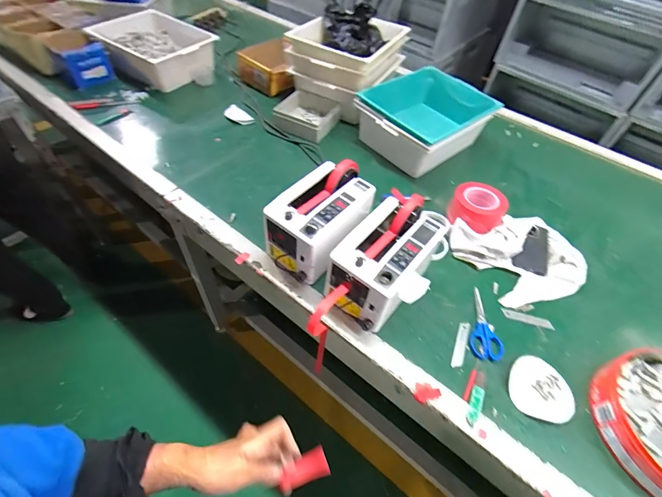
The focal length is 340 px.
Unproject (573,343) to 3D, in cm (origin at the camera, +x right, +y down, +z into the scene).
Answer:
(48.0, 18.9, 67.5)

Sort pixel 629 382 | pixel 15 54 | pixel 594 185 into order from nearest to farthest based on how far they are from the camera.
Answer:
pixel 629 382
pixel 594 185
pixel 15 54

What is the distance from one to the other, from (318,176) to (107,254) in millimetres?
1247

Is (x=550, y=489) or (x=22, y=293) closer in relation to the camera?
(x=550, y=489)

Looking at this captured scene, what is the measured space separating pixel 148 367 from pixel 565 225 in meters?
1.572

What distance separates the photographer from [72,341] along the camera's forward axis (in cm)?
137.9

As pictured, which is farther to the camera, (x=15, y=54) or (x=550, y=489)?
(x=15, y=54)

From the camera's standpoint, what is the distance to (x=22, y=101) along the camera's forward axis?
104.3 centimetres

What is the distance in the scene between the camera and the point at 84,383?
1338mm

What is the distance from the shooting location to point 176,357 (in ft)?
4.718

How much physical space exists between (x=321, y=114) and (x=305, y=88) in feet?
0.299

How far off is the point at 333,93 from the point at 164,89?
56.6 cm

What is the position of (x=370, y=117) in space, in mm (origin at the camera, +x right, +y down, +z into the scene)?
(112, -367, 957)

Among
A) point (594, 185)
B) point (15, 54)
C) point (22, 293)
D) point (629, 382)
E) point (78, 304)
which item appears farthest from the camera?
point (78, 304)

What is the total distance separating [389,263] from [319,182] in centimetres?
24.5

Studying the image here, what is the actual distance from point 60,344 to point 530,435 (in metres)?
1.633

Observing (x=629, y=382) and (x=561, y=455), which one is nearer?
(x=561, y=455)

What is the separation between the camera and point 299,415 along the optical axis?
4.447ft

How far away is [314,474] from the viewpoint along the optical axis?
439 mm

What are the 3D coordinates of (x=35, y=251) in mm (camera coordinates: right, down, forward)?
(-1259, 11, 1452)

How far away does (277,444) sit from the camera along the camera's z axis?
429 mm

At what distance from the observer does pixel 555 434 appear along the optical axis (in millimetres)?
588

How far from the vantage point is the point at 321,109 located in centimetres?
110.9
